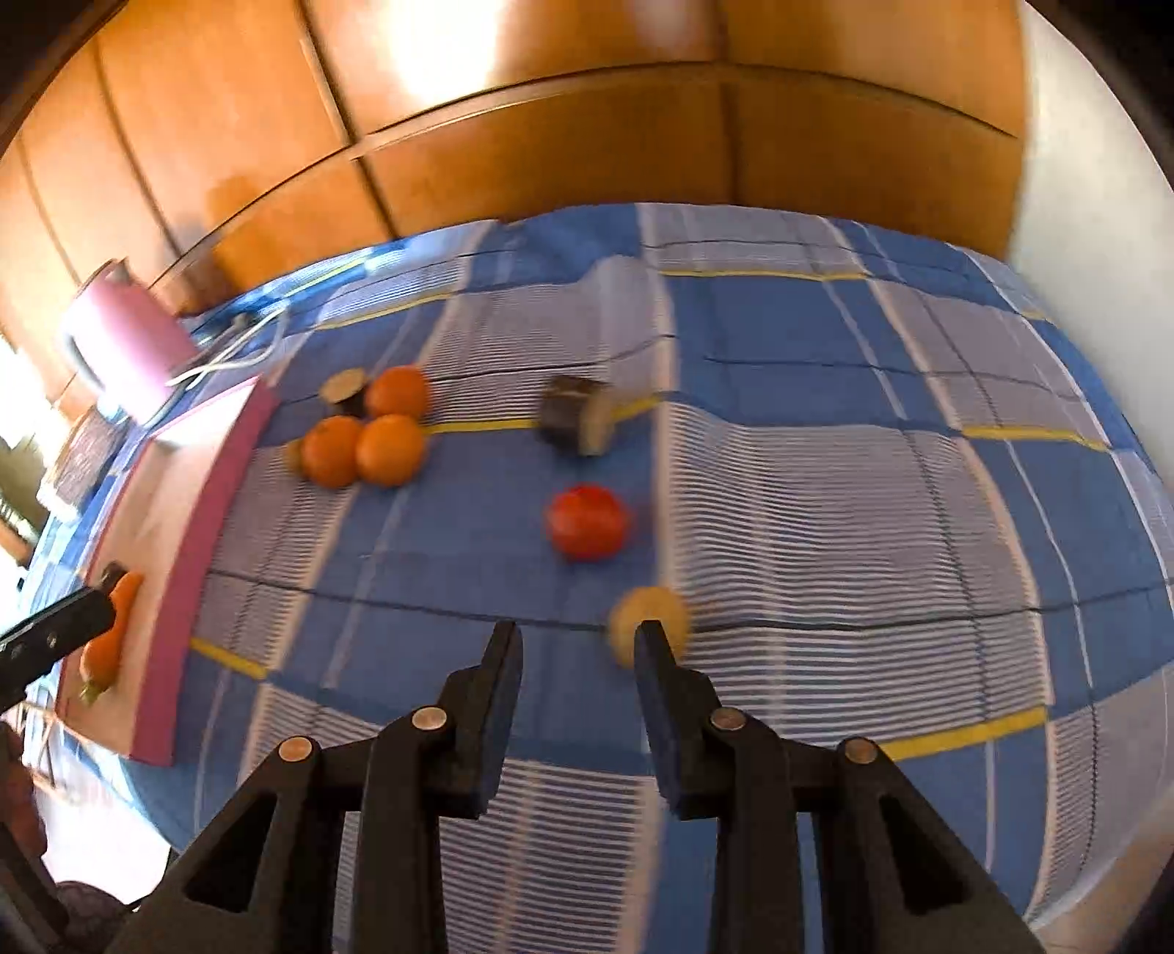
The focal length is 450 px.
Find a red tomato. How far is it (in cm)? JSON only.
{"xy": [585, 518], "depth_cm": 16.5}
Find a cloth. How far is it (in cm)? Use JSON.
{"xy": [907, 514], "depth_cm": 15.9}
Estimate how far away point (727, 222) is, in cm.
32.2
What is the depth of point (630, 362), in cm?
23.6
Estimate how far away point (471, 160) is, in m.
0.358
